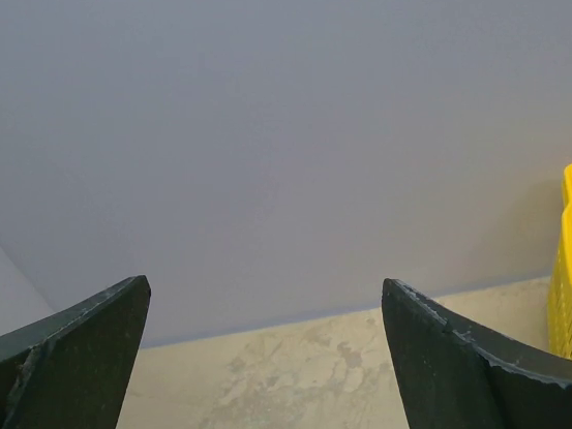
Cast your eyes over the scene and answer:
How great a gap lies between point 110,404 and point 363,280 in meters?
0.554

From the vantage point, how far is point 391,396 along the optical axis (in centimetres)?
55.9

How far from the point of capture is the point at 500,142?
0.509 m

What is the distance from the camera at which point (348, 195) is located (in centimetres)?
53.5

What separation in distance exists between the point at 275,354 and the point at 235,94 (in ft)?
1.337

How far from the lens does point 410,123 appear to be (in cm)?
48.0

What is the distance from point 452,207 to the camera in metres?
0.566

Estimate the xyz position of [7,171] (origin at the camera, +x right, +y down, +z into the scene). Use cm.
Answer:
(-32.3, -5.0, 46.3)

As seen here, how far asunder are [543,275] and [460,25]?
0.464 meters

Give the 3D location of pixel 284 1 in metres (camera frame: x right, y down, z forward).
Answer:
(-0.001, -0.205, 0.388)

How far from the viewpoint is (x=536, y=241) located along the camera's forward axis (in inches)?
24.57

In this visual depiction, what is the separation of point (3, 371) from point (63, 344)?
1.9cm

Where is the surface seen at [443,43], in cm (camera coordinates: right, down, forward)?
(16.7, -18.1, 42.7)

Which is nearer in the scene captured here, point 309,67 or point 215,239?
point 309,67

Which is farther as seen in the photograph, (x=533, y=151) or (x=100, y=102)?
(x=533, y=151)

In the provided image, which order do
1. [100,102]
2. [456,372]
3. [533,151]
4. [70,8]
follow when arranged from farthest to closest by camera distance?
1. [533,151]
2. [100,102]
3. [70,8]
4. [456,372]

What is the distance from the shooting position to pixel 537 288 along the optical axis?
0.651 meters

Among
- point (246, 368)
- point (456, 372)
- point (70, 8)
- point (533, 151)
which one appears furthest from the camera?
point (246, 368)

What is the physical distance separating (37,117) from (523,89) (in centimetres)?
54.7

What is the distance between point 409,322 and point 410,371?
0.046 feet

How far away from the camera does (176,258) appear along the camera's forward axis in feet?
1.878

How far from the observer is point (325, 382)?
1.935 feet

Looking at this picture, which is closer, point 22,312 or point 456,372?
point 456,372
